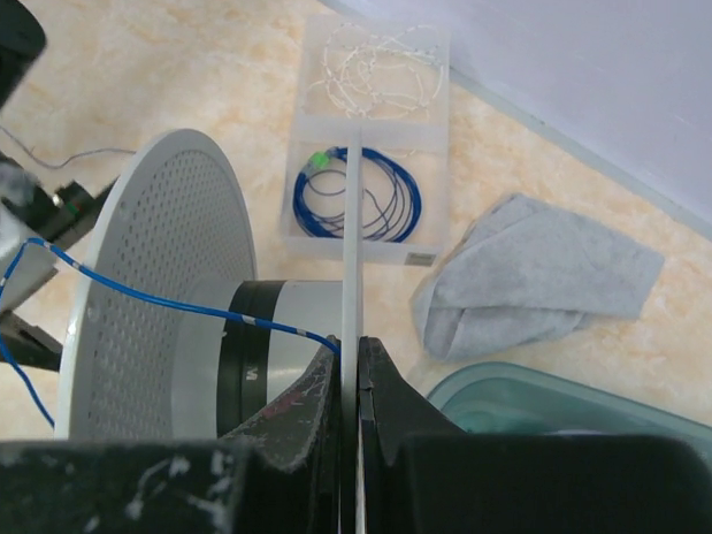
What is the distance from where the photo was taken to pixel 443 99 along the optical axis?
0.59 m

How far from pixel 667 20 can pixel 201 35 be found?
532mm

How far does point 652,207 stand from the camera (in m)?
0.58

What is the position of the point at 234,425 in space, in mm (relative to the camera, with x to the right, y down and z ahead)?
(-41, 53, 167)

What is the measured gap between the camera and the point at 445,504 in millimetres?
31

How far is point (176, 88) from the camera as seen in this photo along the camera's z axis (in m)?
0.62

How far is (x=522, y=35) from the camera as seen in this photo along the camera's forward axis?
0.56 meters

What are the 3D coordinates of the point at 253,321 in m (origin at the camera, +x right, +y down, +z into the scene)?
(-0.036, 0.019, 0.177)

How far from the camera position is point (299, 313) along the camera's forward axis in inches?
7.05

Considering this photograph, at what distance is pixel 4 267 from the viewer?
0.22 m

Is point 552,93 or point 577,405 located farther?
point 552,93

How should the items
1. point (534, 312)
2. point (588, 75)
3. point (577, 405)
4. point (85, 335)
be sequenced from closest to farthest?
point (85, 335) < point (577, 405) < point (534, 312) < point (588, 75)

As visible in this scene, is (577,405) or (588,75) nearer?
(577,405)

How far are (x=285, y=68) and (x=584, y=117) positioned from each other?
1.233 ft

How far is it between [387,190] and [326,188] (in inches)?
2.76

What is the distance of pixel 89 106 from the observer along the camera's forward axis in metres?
0.61

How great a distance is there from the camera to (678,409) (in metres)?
0.51

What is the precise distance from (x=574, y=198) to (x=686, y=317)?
0.18 meters

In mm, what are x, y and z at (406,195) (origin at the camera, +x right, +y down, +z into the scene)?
(59, -83, 574)

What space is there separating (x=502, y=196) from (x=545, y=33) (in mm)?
181

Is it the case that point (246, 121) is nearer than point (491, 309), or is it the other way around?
point (491, 309)

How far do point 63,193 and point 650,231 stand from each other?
587mm

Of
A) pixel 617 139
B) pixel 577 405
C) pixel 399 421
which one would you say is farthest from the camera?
pixel 617 139
